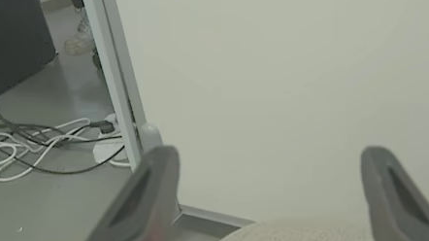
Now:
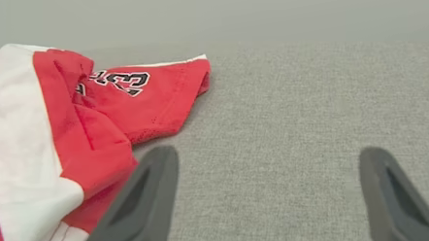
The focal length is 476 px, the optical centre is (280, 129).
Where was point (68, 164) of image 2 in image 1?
out of view
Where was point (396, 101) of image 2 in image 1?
out of view
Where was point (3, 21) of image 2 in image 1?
[194, 117]
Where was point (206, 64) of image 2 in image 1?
out of view
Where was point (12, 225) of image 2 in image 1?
out of view
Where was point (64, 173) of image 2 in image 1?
out of view
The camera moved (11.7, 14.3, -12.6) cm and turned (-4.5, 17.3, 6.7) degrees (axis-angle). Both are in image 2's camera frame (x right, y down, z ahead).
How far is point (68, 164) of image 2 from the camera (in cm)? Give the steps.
Same point in image 1: out of view, so can't triangulate
Depth by eye ≈ 24.9 cm
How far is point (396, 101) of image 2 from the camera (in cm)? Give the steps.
Same point in image 1: out of view, so can't triangulate
Depth by eye ≈ 32.7 cm
